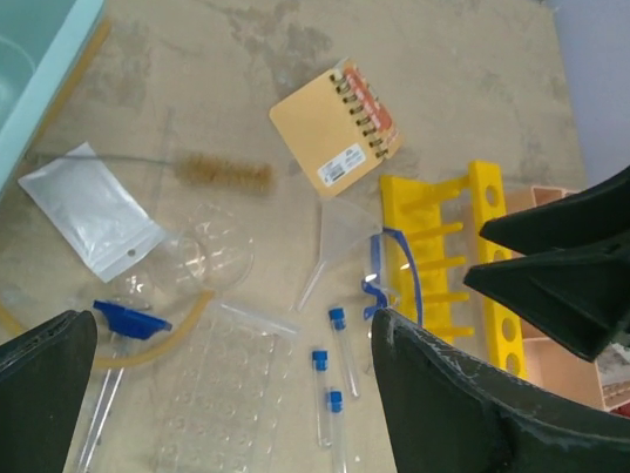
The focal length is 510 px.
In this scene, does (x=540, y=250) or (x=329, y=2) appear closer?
(x=540, y=250)

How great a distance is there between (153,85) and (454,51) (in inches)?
17.31

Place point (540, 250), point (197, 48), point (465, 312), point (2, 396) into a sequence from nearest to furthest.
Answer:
point (2, 396) < point (540, 250) < point (197, 48) < point (465, 312)

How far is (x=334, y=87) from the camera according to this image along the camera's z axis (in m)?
0.492

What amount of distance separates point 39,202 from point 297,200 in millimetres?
228

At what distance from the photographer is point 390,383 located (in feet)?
0.423

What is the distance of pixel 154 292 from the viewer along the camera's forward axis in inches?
14.78

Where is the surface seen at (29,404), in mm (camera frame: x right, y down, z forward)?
(-59, 35, 98)

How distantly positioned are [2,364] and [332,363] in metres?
0.396

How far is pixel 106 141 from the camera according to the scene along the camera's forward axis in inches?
14.68

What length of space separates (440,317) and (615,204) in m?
0.212

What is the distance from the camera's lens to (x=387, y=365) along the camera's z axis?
0.132 meters

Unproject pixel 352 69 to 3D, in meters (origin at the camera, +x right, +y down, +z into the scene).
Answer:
(0.037, -0.172, 0.529)

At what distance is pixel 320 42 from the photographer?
0.536 m

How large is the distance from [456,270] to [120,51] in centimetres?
41.5

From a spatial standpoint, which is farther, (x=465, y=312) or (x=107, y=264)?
(x=465, y=312)

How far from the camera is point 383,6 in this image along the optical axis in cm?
61.2

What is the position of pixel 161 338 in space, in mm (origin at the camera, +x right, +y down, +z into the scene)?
(-117, 78, 372)

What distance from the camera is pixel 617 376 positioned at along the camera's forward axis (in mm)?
680

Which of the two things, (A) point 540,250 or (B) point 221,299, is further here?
(B) point 221,299

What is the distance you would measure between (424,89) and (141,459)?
1.666 ft

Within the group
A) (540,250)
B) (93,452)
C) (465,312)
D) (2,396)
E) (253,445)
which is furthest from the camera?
(465,312)

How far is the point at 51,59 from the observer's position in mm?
217
